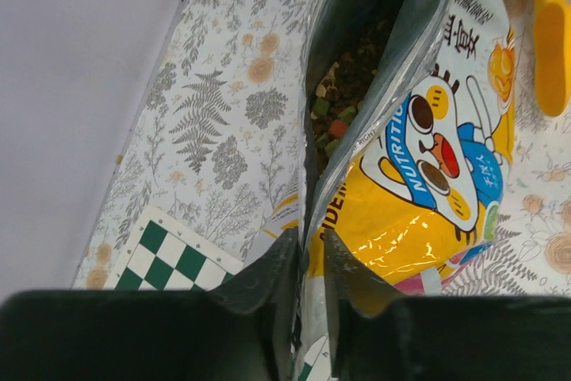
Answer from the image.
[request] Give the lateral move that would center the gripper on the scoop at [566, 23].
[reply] Right by 23.8 cm
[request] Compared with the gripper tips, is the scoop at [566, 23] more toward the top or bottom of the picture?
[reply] Top
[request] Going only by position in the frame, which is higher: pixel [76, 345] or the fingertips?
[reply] The fingertips
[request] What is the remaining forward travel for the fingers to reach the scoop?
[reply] 24.5 cm
